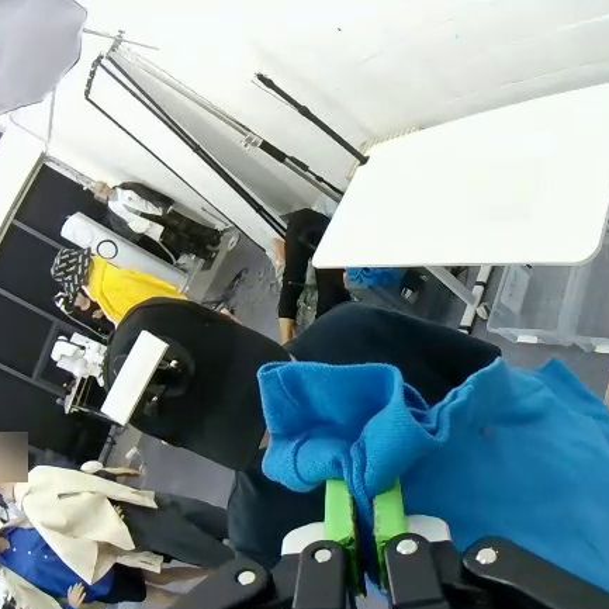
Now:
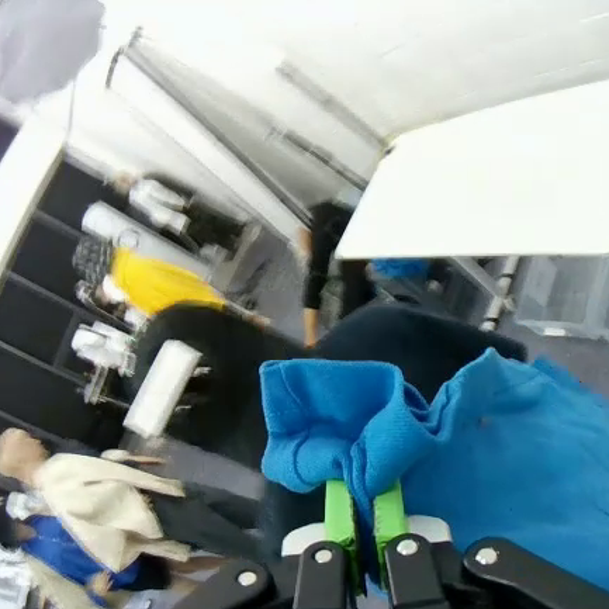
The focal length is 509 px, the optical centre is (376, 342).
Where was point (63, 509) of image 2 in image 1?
[38, 521]
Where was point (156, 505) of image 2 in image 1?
[129, 516]
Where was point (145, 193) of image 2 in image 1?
[122, 203]
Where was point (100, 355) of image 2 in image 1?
[79, 366]
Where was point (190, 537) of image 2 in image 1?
[164, 548]
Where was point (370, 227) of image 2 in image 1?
[347, 234]
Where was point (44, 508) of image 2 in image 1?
[21, 519]
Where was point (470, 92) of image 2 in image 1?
[444, 101]
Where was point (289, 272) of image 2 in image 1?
[265, 281]
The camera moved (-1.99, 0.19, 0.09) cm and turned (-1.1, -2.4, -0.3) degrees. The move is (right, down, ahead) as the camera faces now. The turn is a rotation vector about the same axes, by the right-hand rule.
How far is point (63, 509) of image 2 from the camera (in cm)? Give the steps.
Match in image 1: (38, 521)
Lens distortion: too large to triangulate
Depth by eye ~ 179.9 cm
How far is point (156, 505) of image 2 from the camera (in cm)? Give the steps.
Match in image 1: (129, 516)
Lens distortion: too large to triangulate
Depth by eye ~ 206.4 cm
